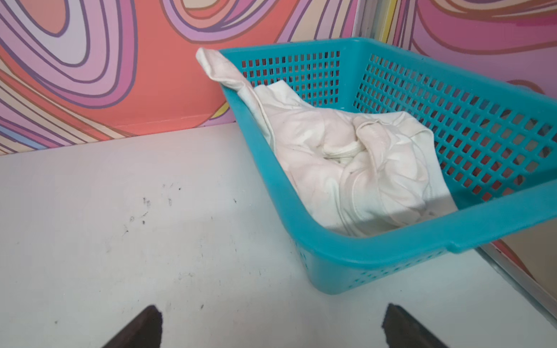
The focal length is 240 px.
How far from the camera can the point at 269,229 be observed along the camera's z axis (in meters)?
0.236

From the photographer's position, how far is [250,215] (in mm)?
250

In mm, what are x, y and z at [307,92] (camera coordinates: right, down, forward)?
(46, -126, 403)

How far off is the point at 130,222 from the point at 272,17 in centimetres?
34.2

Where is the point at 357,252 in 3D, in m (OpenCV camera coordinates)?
(0.032, 0.030, 0.098)

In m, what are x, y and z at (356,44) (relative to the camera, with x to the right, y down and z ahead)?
(0.122, -0.190, 0.389)

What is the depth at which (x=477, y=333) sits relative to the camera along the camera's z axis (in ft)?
0.553

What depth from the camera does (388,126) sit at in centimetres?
28.4

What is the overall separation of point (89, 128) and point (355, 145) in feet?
1.355

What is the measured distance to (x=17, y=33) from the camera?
1.007ft

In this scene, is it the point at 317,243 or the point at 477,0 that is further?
the point at 477,0

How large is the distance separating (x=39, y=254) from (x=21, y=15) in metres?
0.293

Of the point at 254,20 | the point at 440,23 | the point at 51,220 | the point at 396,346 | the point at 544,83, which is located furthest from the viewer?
the point at 254,20

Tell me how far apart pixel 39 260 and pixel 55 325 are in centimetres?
7.3

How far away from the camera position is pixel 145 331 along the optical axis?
8.0cm

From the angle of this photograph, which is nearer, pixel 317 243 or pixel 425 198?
pixel 317 243

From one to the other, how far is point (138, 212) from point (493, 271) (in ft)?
1.108

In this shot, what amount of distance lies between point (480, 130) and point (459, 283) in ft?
0.464

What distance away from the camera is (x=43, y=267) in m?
0.202

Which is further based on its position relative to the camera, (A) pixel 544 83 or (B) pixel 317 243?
(A) pixel 544 83

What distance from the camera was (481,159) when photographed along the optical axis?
0.244 m

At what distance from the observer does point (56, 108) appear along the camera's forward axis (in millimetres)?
359

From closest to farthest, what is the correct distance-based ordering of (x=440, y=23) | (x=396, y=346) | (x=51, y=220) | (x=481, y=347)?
(x=396, y=346), (x=481, y=347), (x=51, y=220), (x=440, y=23)
